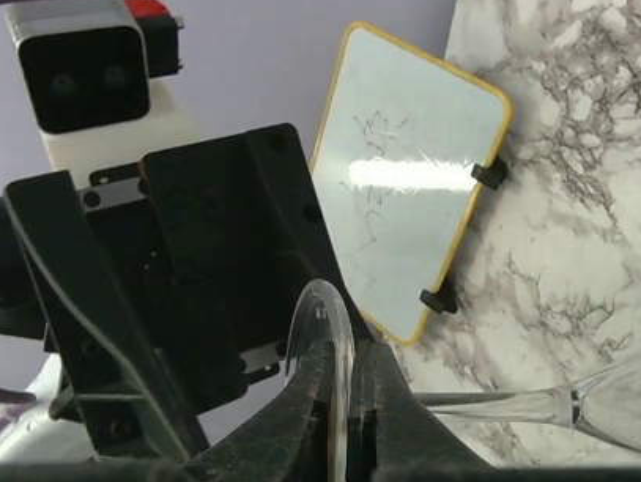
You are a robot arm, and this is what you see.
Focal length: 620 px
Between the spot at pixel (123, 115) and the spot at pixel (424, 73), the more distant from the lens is the spot at pixel (424, 73).
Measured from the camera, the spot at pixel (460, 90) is 57.7 centimetres away.
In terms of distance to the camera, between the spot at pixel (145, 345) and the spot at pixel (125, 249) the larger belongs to the spot at pixel (125, 249).
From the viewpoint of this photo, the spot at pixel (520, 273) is 54.1 centimetres away.
